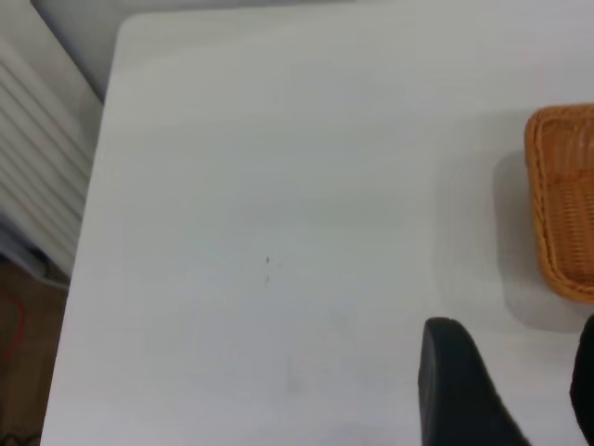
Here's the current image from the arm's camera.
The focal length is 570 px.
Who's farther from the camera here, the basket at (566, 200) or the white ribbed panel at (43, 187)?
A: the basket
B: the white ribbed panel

B

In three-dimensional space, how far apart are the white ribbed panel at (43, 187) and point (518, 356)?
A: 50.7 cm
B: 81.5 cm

B

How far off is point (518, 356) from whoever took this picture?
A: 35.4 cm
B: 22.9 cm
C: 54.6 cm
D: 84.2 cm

C

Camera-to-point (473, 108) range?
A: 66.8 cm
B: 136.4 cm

A

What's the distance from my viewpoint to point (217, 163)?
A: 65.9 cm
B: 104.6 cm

A

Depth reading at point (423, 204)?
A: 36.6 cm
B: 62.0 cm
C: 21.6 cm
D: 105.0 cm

B

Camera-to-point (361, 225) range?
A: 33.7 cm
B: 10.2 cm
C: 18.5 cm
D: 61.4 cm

D

